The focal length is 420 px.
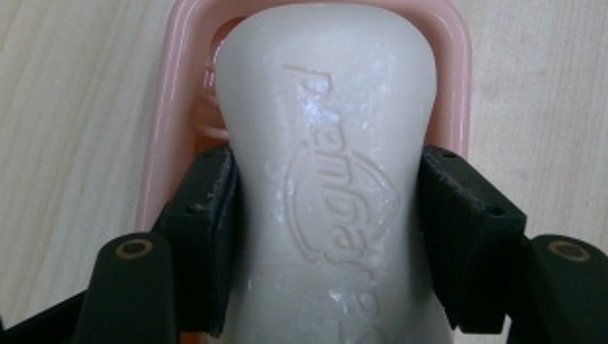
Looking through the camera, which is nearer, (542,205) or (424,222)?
(424,222)

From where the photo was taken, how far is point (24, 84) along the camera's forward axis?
0.478 ft

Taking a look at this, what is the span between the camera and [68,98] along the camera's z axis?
0.146m

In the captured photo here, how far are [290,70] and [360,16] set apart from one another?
0.062 feet

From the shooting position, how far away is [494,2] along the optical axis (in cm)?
15.1

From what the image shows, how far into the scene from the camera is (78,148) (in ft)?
0.474

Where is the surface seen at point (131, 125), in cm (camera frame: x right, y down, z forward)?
(-6.1, -1.6, 14.6)

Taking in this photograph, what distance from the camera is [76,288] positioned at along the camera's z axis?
14.1 centimetres

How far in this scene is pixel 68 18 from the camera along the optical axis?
14.7 cm

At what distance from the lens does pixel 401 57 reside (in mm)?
79

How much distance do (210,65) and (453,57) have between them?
70mm

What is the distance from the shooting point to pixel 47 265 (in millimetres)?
141

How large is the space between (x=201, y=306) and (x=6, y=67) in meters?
0.132

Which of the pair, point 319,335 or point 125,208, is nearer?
point 319,335

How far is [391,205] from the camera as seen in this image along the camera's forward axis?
7.6 centimetres

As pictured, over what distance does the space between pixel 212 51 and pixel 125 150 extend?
4.9cm

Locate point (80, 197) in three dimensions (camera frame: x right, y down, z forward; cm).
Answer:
(-7.7, 0.9, 14.3)

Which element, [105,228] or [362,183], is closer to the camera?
[362,183]

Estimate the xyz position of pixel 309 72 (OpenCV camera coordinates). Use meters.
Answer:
(0.001, -0.018, 0.076)

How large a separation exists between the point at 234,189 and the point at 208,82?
0.056 meters
